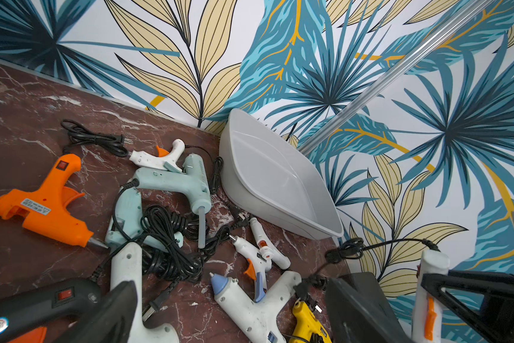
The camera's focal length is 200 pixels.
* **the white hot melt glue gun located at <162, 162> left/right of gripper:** Left.
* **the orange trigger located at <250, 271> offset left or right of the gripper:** Right by 4.0 cm.
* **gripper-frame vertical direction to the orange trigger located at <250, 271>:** Down.
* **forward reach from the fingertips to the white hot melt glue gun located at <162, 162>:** 31.1 cm.
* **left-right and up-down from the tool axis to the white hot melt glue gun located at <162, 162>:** Left by 13.8 cm, down by 7.5 cm.
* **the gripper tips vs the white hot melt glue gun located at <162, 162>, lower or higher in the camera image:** Lower.
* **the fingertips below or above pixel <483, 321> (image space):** Above.
